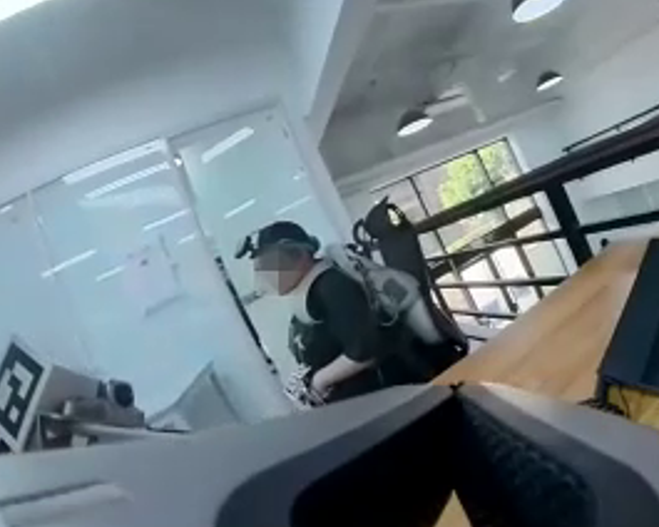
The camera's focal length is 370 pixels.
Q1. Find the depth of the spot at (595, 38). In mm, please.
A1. That's 4196 mm.

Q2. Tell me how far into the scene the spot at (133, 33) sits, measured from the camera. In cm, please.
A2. 275.4 cm from the camera.

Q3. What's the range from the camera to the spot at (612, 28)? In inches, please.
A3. About 154.1 in.

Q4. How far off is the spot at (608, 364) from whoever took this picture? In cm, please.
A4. It's 32.1 cm away.

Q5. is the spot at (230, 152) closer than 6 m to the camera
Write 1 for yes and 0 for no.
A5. 1

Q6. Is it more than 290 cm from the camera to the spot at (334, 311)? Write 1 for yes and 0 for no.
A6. 0

